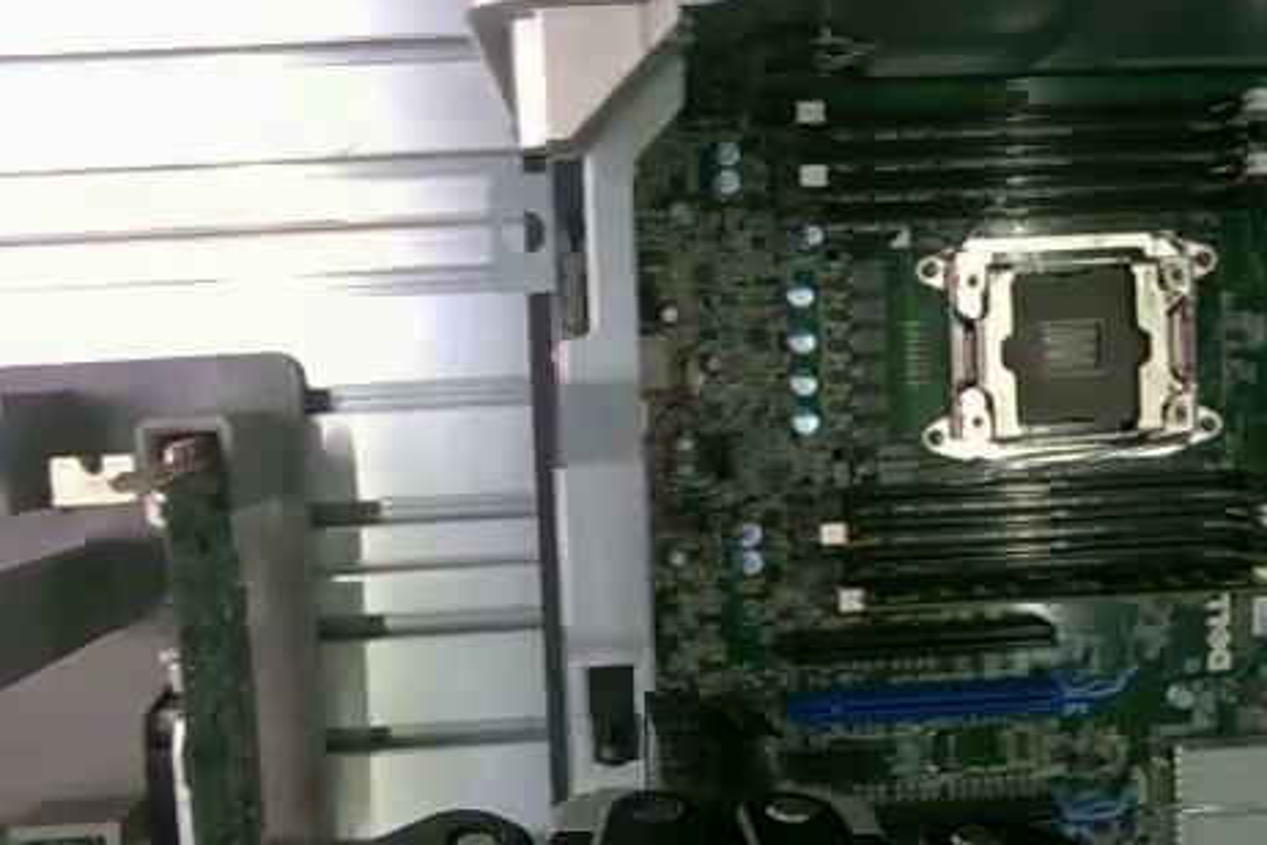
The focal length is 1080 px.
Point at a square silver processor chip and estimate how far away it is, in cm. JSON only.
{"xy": [1073, 327], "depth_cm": 36.0}
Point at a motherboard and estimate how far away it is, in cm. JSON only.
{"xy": [1054, 385], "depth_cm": 36.0}
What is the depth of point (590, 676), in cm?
21.0
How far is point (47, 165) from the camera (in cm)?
37.0
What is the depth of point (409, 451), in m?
0.377
